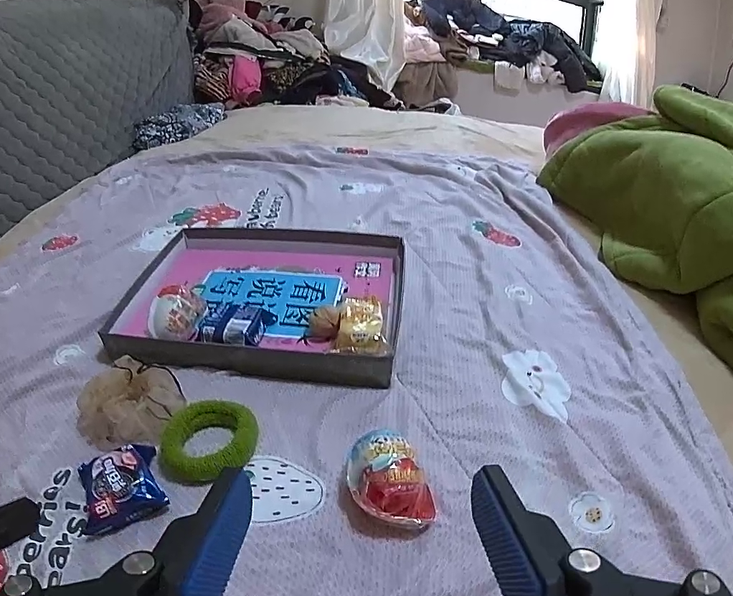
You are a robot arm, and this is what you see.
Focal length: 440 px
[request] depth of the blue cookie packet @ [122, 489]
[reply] 0.245 metres.
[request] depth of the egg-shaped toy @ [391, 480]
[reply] 0.251 metres.
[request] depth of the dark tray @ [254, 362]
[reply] 0.384 metres.
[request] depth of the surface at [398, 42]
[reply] 2.241 metres.
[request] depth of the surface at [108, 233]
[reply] 0.633 metres.
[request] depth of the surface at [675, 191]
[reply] 0.500 metres.
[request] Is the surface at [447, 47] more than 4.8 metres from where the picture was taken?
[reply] No.
